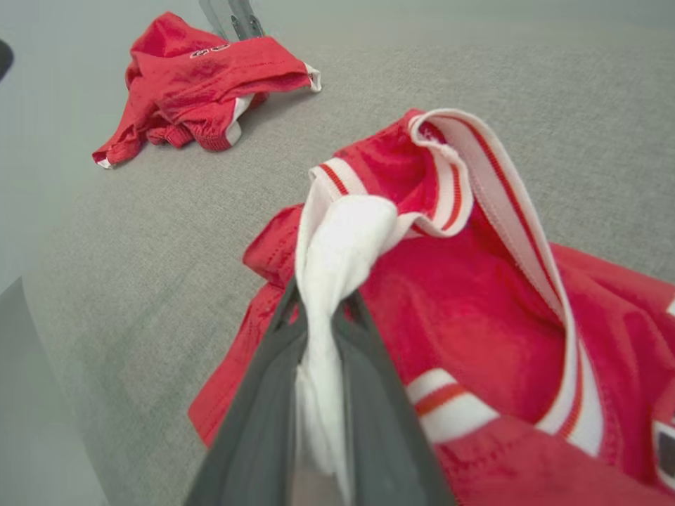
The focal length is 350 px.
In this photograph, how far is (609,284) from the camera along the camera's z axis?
0.432 ft

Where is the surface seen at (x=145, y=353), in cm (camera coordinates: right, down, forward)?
(-12.5, 6.6, 21.7)

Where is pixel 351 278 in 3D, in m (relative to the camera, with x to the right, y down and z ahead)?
(0.004, 0.007, 0.090)

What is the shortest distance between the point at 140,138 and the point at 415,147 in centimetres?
36.6

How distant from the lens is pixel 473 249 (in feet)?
0.474

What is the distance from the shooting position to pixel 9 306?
2.683 feet

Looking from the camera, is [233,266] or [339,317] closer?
[339,317]

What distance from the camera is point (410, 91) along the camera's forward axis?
0.272 m

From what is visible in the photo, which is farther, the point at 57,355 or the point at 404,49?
the point at 404,49

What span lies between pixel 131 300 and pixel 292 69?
22.9cm

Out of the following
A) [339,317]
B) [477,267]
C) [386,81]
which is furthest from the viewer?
[386,81]

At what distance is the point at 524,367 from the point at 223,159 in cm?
26.8

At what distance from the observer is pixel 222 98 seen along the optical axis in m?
0.299

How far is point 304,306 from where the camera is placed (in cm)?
8.6

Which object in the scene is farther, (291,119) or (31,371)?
(31,371)

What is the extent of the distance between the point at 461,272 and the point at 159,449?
0.601 ft

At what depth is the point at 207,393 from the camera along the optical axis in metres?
0.171

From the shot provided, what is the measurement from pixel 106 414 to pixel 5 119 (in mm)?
831

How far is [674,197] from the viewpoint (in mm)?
166

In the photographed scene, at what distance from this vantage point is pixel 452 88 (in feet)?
0.848

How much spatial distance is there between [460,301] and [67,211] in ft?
1.377

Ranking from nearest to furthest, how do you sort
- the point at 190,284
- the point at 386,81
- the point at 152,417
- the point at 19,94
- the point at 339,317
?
the point at 339,317 → the point at 152,417 → the point at 190,284 → the point at 386,81 → the point at 19,94

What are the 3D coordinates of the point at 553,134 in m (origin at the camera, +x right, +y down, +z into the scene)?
(0.124, -0.068, 0.207)
